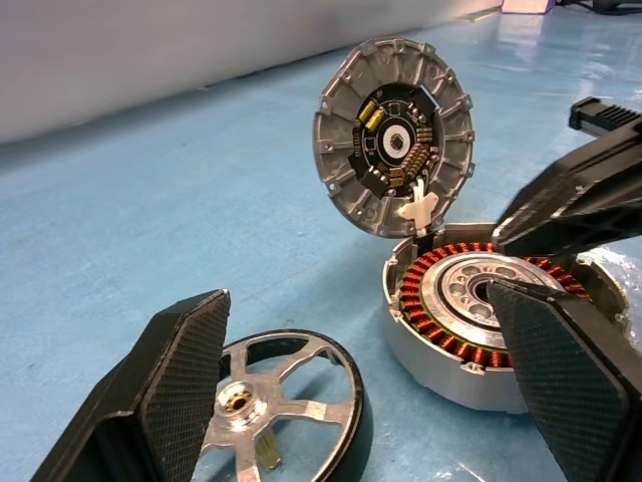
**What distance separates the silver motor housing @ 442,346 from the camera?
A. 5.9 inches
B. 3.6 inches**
A

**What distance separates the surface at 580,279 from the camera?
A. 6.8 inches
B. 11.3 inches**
A

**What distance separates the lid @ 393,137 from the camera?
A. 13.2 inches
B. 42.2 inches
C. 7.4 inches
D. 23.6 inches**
C

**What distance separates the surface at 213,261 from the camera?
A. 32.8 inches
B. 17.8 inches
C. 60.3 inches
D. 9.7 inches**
D

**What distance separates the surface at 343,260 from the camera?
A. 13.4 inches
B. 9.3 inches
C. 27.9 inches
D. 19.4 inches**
B

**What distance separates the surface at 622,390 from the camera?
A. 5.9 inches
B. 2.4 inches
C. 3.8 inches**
B

